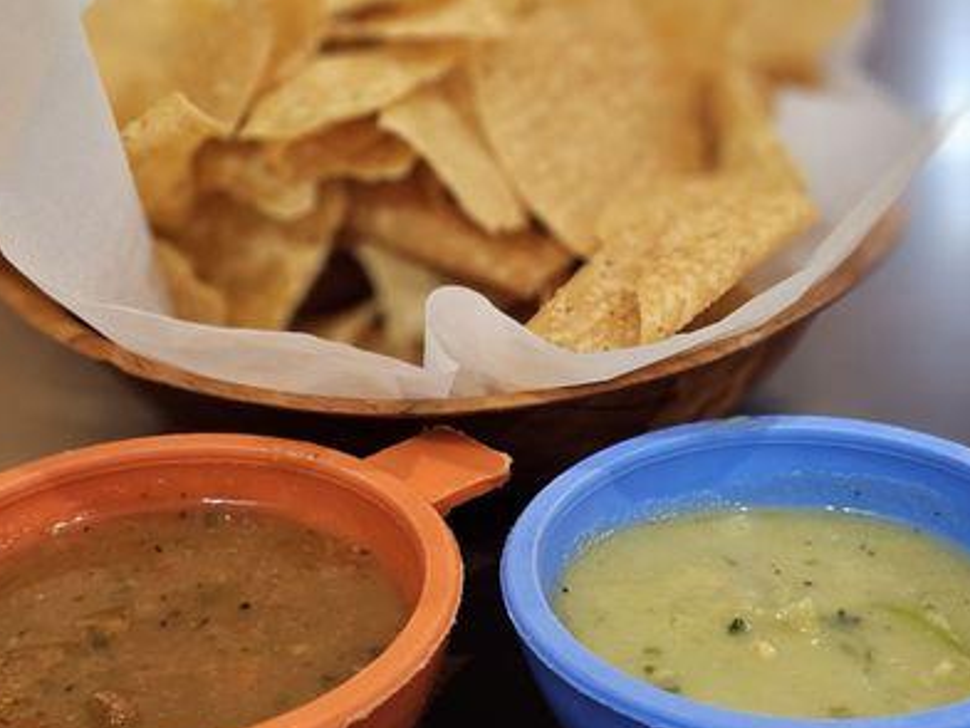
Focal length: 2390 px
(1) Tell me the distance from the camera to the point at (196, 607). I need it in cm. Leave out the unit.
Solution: 45.2
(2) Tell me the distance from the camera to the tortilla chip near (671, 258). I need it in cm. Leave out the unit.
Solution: 54.4
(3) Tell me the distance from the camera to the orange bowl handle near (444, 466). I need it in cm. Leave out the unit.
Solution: 48.5
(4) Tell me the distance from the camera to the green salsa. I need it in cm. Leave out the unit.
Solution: 45.2
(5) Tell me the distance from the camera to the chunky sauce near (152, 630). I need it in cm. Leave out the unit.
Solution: 44.6
